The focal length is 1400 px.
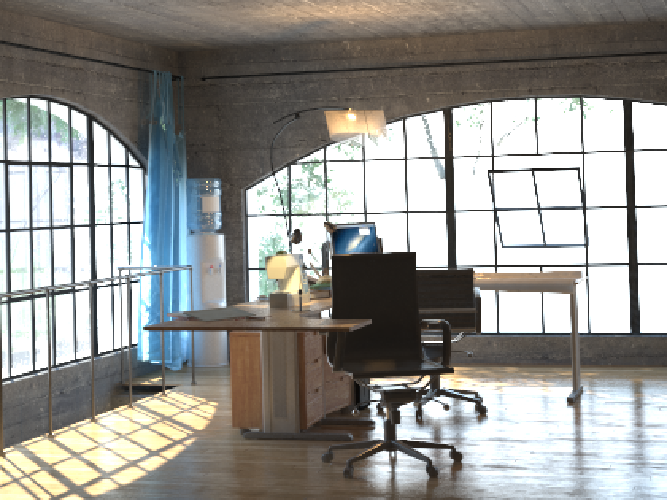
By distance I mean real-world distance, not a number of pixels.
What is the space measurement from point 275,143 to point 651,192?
39.6 feet

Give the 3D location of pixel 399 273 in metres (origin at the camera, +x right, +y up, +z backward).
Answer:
(0.33, -0.11, -7.01)

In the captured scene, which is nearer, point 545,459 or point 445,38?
point 545,459

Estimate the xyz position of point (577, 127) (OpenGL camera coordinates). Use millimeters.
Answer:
(4037, 2037, -23284)

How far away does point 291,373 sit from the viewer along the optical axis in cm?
759

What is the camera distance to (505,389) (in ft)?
30.6

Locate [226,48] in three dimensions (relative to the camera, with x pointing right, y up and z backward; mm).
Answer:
(-862, 1623, -11170)

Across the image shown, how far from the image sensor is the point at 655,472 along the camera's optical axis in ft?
21.4

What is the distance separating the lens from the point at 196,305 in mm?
10994

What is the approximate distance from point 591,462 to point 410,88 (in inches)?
183

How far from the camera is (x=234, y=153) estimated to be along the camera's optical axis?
11.2 meters

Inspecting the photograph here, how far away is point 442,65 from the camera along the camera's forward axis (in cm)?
1059

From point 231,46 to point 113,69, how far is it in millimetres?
1268

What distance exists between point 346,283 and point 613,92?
13.8ft

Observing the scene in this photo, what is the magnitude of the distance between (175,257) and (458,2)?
309cm

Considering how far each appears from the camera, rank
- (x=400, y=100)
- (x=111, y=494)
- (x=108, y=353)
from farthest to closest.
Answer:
1. (x=400, y=100)
2. (x=108, y=353)
3. (x=111, y=494)

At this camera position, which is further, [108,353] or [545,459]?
[108,353]

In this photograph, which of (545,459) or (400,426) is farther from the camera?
(400,426)

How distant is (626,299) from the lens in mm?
21183

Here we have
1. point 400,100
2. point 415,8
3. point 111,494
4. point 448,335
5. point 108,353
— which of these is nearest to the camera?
point 111,494

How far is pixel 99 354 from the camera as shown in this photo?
9983 millimetres

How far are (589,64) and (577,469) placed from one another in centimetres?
456

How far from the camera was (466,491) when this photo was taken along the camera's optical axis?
6207 mm
